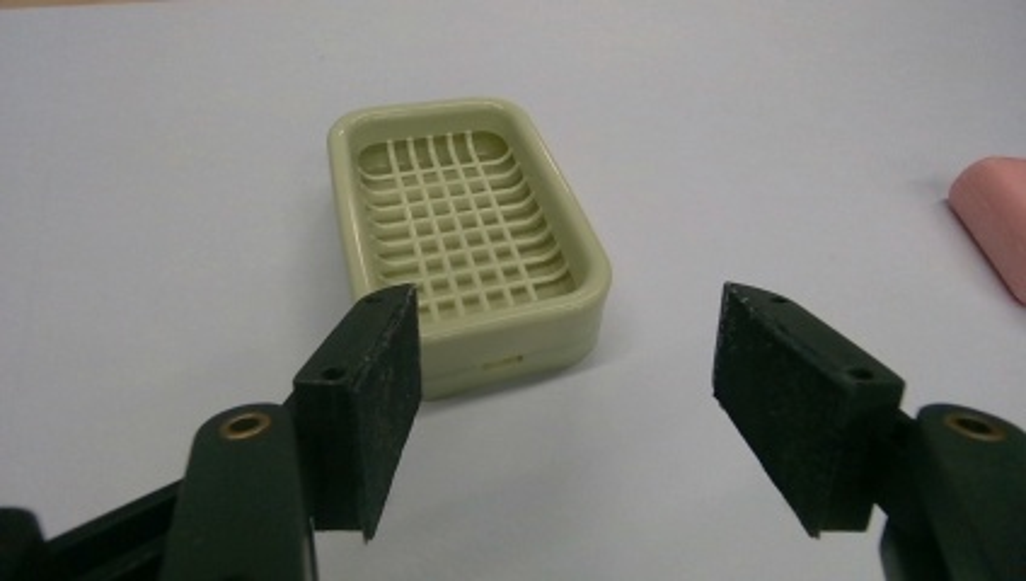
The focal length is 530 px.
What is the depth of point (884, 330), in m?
0.210
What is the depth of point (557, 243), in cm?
19.4
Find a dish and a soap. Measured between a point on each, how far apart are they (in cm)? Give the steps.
Dish: pixel (468, 238), depth ≈ 20.2 cm
Soap: pixel (995, 223), depth ≈ 23.5 cm
Gap in the image plane ≈ 23.5 cm
Depth gap = 23.5 - 20.2 = 3.3 cm
Straight-line distance = √(gap in the image plane² + depth gap²) = √(23.5² + 3.3²) = 23.7 cm
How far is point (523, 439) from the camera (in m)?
0.169
